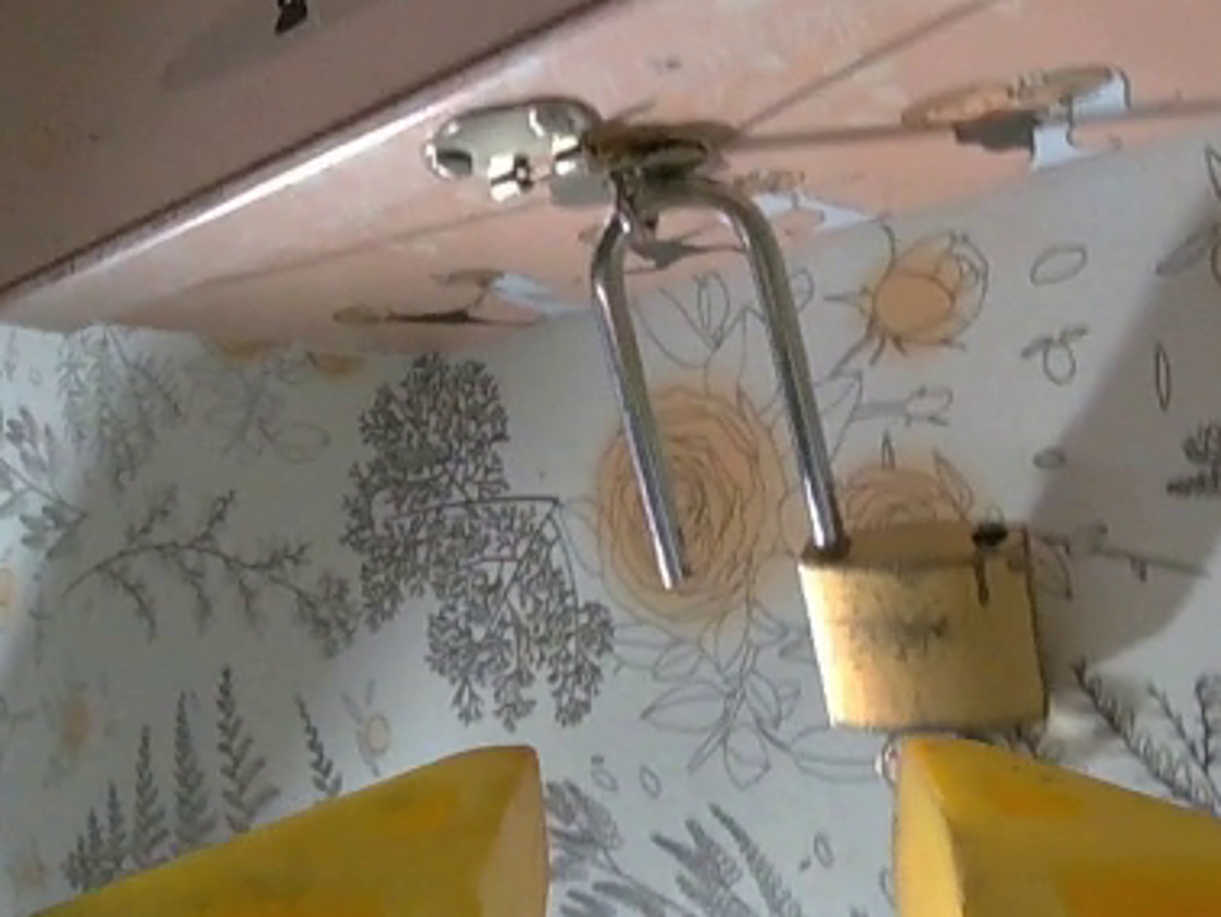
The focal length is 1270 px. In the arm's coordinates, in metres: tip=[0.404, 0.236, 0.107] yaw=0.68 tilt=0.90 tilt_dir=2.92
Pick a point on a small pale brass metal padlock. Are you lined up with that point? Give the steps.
Small pale brass metal padlock: pixel (922, 624)
Spot straight below the gripper: (1144, 714)
Gap right in the picture ≈ -0.021 m
Gap up in the picture ≈ 0.013 m
Picture right, in the arm's axes = (cos(yaw), sin(yaw)) = (cos(0.68), sin(0.68)) = (0.778, 0.629)
Picture up, in the arm's axes = (-sin(yaw), cos(yaw)) = (-0.629, 0.778)
Move = gap right × picture right + gap up × picture up = -0.021 × (0.778, 0.629) + 0.013 × (-0.629, 0.778) = (-0.025, -0.003) m
Target = tip + move = (0.404, 0.236) + (-0.025, -0.003) = (0.379, 0.233) m
Distance to move = √((-0.025)² + (-0.003)²) = 0.025 m
Lined up (within 0.02 m)? 0.025 ≥ 0.02, so no
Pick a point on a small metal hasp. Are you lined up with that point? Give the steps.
Small metal hasp: pixel (518, 146)
Spot straight below the gripper: (1144, 714)
Gap right in the picture ≈ -0.038 m
Gap up in the picture ≈ 0.066 m
Picture right, in the arm's axes = (cos(yaw), sin(yaw)) = (cos(0.68), sin(0.68)) = (0.778, 0.629)
Picture up, in the arm's axes = (-sin(yaw), cos(yaw)) = (-0.629, 0.778)
Move = gap right × picture right + gap up × picture up = -0.038 × (0.778, 0.629) + 0.066 × (-0.629, 0.778) = (-0.071, 0.027) m
Target = tip + move = (0.404, 0.236) + (-0.071, 0.027) = (0.333, 0.263) m
Distance to move = √((-0.071)² + 0.027²) = 0.076 m
Lined up (within 0.02 m)? 0.076 ≥ 0.02, so no
